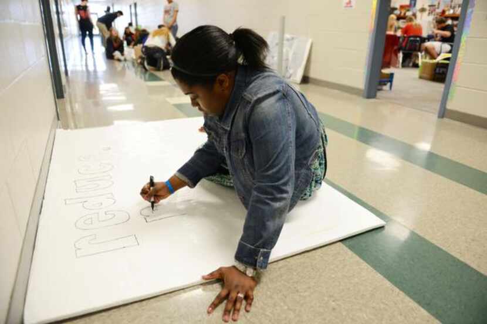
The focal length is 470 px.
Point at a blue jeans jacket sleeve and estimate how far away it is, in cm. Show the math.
Pixel: (269, 179)
Edges: (258, 267), (279, 91)
Size in the image = sqrt((279 - 258)^2 + (267 - 91)^2) = 177 px
Actual size ≈ 51.6 cm
Distance from the camera = focal length * actual size / size in the image = 470 * 51.6 / 177 = 137.0 cm
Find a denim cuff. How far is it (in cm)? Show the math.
Pixel: (252, 256)
Edges: (236, 250), (268, 262)
Size in the image = sqrt((268 - 236)^2 + (262 - 250)^2) = 34 px
Actual size ≈ 10.0 cm
Distance from the camera = focal length * actual size / size in the image = 470 * 10.0 / 34 = 138.2 cm
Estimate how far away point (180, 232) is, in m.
1.67
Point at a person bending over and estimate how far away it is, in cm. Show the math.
Pixel: (246, 147)
Edges: (234, 32), (250, 306)
Size in the image = sqrt((250 - 234)^2 + (306 - 32)^2) = 274 px
Actual size ≈ 81.3 cm
Distance from the camera = focal length * actual size / size in the image = 470 * 81.3 / 274 = 139.5 cm
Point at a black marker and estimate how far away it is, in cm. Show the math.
Pixel: (151, 188)
Edges: (151, 176), (152, 212)
Size in the image = sqrt((152 - 151)^2 + (212 - 176)^2) = 36 px
Actual size ≈ 14.1 cm
Distance from the camera = focal length * actual size / size in the image = 470 * 14.1 / 36 = 184.1 cm
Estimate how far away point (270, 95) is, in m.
1.36
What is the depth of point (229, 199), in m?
1.92
